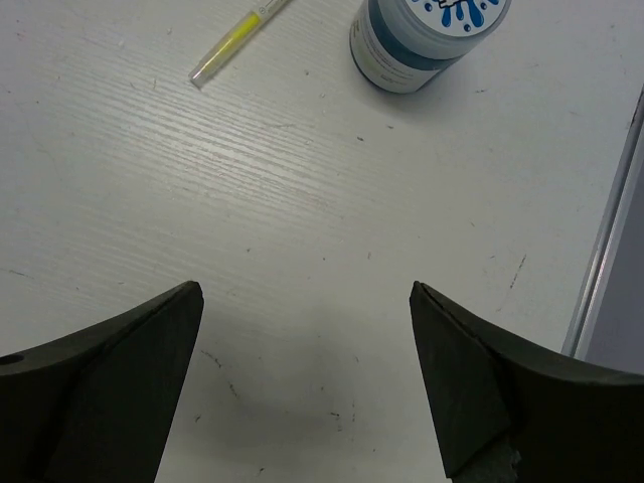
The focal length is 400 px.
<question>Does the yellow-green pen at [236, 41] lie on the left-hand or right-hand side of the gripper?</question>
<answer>It's left for the yellow-green pen at [236, 41].</answer>
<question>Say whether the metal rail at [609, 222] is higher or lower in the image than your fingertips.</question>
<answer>In the image, the metal rail at [609, 222] appears higher than the fingertips.</answer>
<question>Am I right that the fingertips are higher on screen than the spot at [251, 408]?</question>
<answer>Yes.</answer>
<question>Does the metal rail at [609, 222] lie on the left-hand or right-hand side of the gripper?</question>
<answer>It's right for the metal rail at [609, 222].</answer>
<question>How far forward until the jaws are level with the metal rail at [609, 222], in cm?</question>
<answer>About 11.7 cm along the axis.</answer>
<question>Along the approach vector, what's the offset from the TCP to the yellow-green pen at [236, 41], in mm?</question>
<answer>Still 157 mm.</answer>
